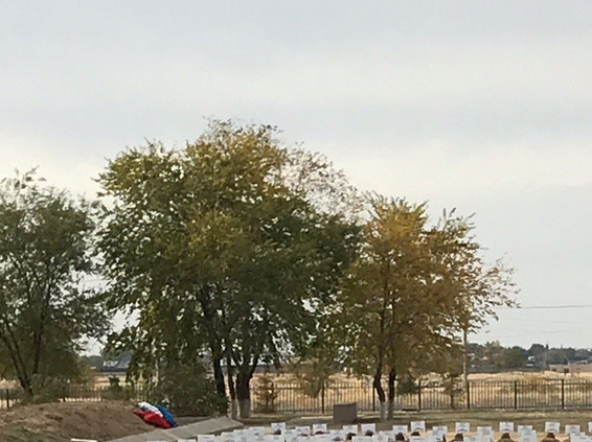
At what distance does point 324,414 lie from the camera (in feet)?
204

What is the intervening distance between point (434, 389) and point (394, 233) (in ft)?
53.6

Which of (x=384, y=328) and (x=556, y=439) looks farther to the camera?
(x=384, y=328)

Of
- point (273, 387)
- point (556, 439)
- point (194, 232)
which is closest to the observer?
point (556, 439)

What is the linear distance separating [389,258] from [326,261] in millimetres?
3379

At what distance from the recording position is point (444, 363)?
5974 cm

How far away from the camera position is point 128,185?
186ft

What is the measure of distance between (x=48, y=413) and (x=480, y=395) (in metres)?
37.8

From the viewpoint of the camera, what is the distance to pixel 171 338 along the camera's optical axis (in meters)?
55.6

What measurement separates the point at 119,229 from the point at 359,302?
927 cm

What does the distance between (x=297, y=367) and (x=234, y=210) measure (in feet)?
31.7

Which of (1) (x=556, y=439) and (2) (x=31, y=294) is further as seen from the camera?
(2) (x=31, y=294)

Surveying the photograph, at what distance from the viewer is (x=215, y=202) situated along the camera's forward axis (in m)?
55.9

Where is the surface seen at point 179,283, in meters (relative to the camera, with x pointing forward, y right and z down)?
(55.01, -4.07, 2.20)

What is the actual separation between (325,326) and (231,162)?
690 cm

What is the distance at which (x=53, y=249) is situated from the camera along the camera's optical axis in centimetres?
5496

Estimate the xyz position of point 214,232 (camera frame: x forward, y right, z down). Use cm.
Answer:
(5326, -274, 39)

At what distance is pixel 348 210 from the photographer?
62.1m

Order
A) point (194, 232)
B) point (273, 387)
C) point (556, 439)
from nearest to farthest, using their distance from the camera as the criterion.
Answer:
point (556, 439), point (194, 232), point (273, 387)

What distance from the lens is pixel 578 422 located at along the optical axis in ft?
170

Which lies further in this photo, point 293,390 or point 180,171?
point 293,390

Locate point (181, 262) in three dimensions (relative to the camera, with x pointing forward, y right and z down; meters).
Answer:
(53.83, -3.91, 1.43)

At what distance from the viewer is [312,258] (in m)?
54.9
